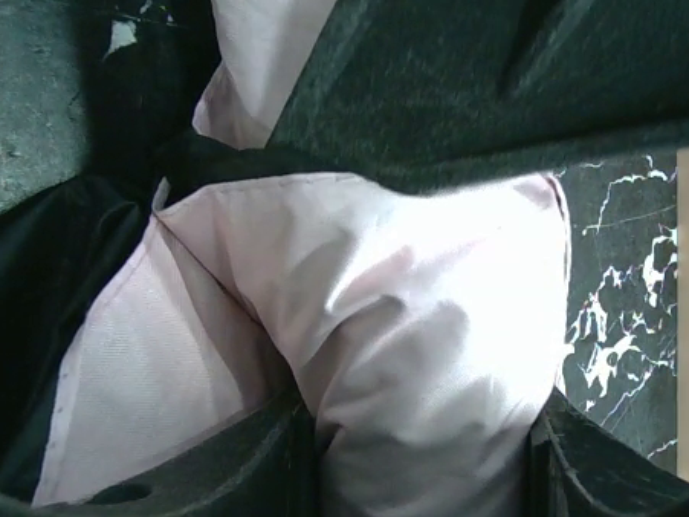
<question>What's the depth to the point at (491, 92)?
A. 5.1 cm B. 7.8 cm</question>
<answer>B. 7.8 cm</answer>
<question>Would you say the point at (174, 60) or the point at (436, 279) is farther from the camera?
A. the point at (174, 60) B. the point at (436, 279)</question>
<answer>A. the point at (174, 60)</answer>
<question>The point at (436, 279) and the point at (408, 320): distance?</question>
<answer>0.7 cm</answer>
<question>How far away from the viewer does the point at (350, 86) sit?
A. 8.6 cm B. 15.5 cm</question>
<answer>A. 8.6 cm</answer>
